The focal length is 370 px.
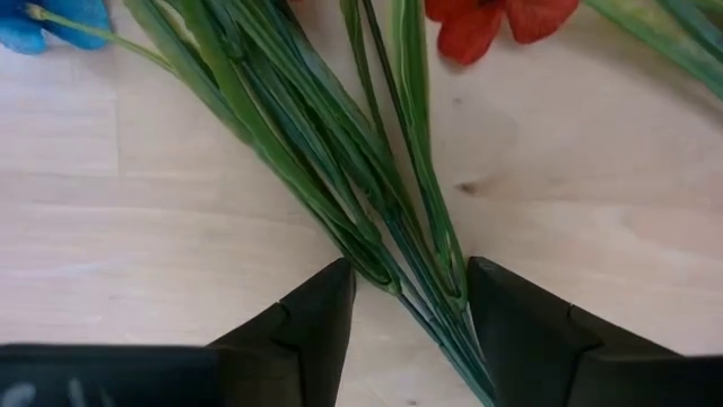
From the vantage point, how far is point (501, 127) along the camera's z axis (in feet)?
0.320

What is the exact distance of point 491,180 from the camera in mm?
100

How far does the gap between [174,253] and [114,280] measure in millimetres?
20

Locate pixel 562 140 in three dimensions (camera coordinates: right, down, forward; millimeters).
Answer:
(53, -18, 99)

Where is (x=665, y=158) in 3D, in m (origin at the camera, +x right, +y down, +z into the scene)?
(0.082, -0.013, 0.098)

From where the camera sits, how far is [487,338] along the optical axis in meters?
0.087

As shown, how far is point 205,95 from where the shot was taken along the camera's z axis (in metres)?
0.097

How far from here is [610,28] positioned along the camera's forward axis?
0.303 feet

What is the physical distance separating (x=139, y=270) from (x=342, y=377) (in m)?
0.067

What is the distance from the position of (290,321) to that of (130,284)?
0.070 meters

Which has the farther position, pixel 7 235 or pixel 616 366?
pixel 7 235

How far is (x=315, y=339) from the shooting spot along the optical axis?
0.213 ft

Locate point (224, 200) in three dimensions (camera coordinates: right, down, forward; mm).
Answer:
(-39, -2, 102)

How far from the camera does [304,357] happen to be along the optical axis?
5.9 cm

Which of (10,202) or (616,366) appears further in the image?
(10,202)

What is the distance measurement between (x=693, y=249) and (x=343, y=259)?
0.322ft

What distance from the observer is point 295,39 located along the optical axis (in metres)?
0.091

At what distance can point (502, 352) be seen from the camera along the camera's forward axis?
0.079m

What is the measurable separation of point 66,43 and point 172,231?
5.7 centimetres

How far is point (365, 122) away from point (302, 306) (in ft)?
0.163
